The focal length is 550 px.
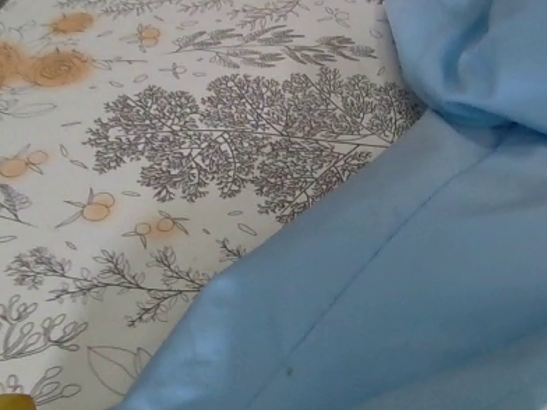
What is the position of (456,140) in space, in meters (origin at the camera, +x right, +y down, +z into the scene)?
(0.076, -0.027, 0.220)

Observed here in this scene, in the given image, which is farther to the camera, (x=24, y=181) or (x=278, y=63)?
(x=278, y=63)

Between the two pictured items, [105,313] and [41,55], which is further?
[41,55]

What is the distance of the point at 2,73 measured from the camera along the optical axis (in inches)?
11.17

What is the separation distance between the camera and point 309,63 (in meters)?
0.28

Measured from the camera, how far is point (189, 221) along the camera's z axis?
0.22 meters

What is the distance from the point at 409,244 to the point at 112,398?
0.362ft

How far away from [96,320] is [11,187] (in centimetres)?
7.9

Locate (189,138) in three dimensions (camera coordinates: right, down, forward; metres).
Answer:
(-0.038, -0.030, 0.252)

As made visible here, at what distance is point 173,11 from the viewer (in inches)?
12.37

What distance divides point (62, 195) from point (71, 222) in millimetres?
16

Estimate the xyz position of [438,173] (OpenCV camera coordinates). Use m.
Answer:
(0.062, -0.012, 0.201)

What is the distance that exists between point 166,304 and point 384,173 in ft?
0.31

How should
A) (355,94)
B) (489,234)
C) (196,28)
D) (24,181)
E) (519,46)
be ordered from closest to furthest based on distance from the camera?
1. (489,234)
2. (519,46)
3. (24,181)
4. (355,94)
5. (196,28)

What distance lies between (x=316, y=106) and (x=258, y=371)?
0.15 meters

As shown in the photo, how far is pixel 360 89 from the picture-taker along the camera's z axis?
27.0cm

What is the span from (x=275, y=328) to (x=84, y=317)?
7.8 centimetres

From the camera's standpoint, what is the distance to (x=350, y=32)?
0.981 feet

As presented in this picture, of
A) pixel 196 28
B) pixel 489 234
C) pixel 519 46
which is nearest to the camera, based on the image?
pixel 489 234

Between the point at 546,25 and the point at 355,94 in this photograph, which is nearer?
the point at 546,25

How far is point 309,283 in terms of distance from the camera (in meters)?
0.17

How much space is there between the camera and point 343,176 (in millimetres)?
236

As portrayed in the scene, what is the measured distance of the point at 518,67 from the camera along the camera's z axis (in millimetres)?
212
